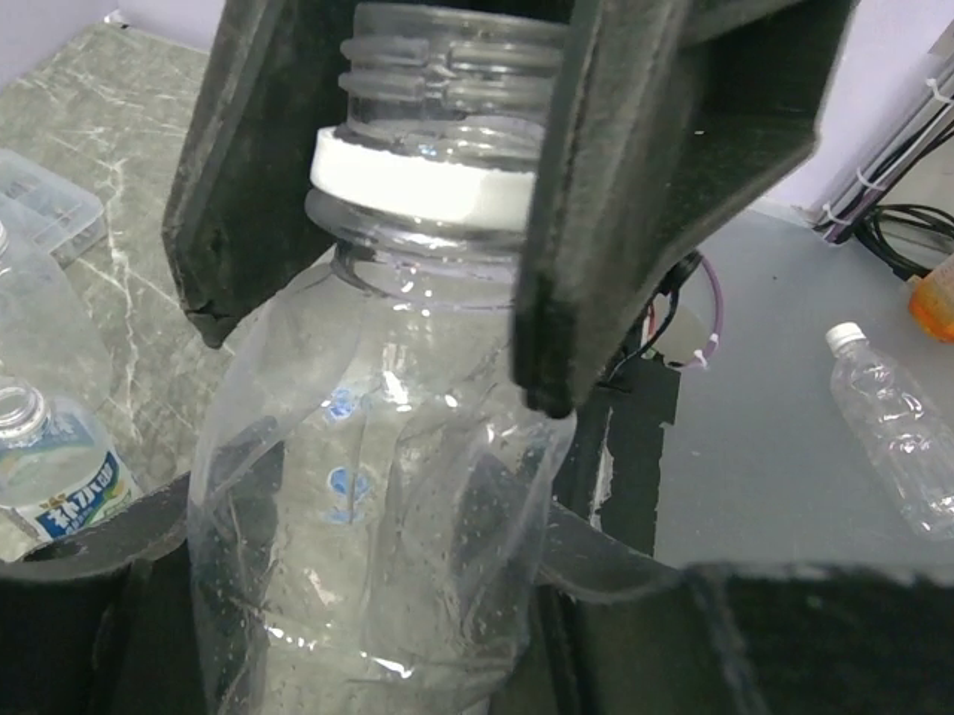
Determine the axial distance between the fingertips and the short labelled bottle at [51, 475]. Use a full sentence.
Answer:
Ignoring sideways offset, the short labelled bottle at [51, 475] is ahead of the fingertips along the gripper's pointing direction by 8.8cm.
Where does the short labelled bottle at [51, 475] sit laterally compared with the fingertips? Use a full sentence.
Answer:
The off-center distance of the short labelled bottle at [51, 475] from the gripper centerline is 18.1cm to the left.
